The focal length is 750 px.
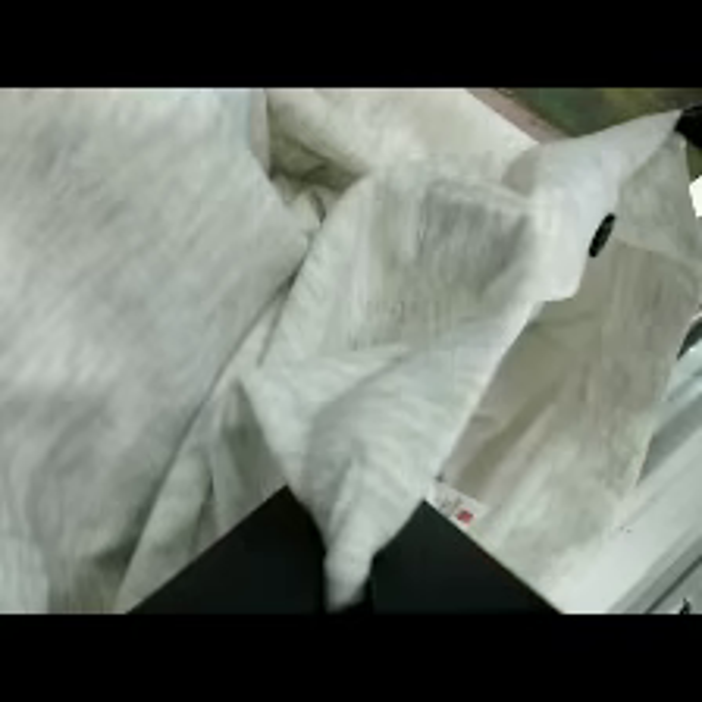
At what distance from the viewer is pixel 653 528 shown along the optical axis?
45.4cm

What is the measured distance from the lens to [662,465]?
447 mm

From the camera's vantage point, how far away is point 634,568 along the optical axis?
453 millimetres

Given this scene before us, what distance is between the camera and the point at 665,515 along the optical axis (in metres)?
0.457

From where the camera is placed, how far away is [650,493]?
1.462ft

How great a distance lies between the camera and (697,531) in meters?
0.473

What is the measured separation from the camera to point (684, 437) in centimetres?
45.2

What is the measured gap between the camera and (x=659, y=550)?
18.14 inches
